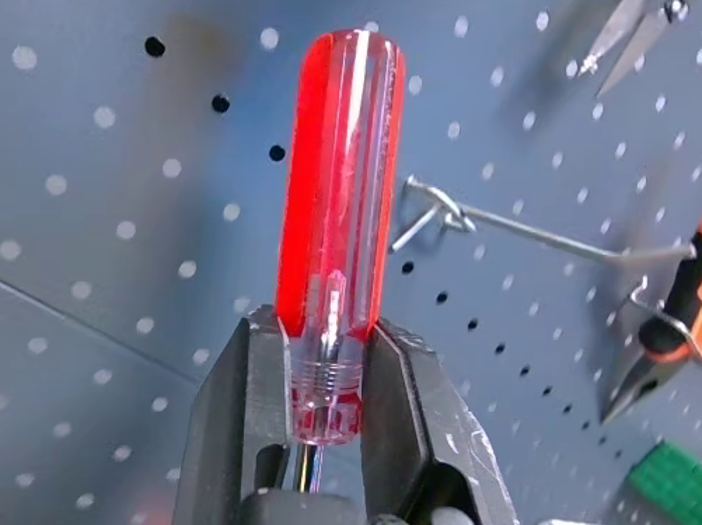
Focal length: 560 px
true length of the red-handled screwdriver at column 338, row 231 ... 8.1 centimeters
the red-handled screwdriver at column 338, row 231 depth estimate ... 10.5 centimeters
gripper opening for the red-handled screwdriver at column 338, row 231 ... 2.1 centimeters
